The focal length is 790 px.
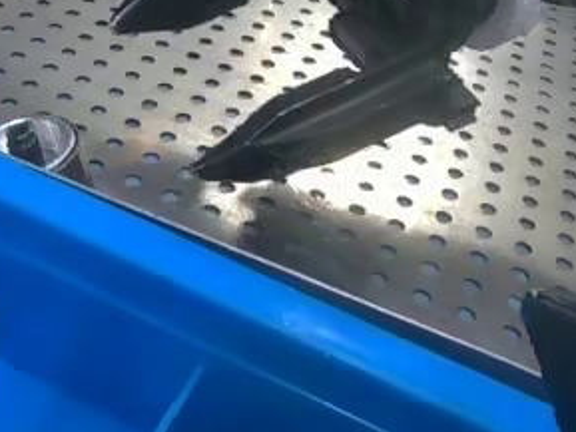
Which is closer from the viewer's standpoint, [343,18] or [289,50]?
[343,18]

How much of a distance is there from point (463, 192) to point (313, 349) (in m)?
0.179

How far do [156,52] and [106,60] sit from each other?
2.5cm

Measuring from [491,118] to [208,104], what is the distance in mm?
130

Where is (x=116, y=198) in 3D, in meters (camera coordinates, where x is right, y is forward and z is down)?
(-0.060, 0.266, -0.006)

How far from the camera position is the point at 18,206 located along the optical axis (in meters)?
0.166

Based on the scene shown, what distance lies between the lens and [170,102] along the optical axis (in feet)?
1.049

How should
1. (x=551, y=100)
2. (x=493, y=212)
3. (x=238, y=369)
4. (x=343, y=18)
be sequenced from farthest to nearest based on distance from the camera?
(x=551, y=100) → (x=493, y=212) → (x=343, y=18) → (x=238, y=369)

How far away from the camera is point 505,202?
321 mm

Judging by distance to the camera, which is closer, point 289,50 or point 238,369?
point 238,369

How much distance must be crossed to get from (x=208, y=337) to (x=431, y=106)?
0.390ft

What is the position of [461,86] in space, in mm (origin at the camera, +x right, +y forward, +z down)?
(52, 249, -39)

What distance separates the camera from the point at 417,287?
0.268 m

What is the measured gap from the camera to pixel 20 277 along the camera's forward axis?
174mm

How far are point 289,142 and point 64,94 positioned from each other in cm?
11.6

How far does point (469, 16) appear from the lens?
24.0cm

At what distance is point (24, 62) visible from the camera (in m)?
0.321

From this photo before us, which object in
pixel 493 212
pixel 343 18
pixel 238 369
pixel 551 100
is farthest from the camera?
pixel 551 100

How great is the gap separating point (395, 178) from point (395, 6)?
0.091 meters

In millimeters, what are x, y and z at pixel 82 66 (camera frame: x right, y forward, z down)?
(-88, 327, -64)

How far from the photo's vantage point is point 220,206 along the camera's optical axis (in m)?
0.276

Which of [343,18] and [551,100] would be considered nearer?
[343,18]

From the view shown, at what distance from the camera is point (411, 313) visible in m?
0.258
